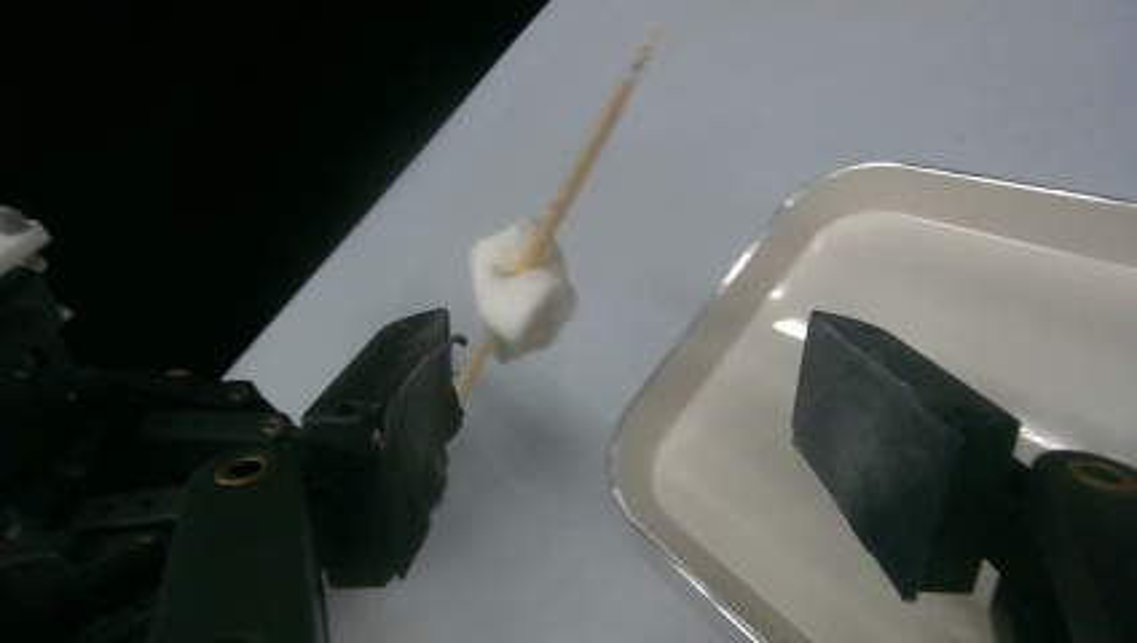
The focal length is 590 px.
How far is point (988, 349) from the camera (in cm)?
17.0
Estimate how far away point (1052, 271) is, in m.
0.17
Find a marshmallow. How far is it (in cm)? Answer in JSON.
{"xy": [526, 301], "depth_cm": 9.7}
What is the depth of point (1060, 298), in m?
0.17
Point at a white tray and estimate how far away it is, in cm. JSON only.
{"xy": [985, 263], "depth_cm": 18.2}
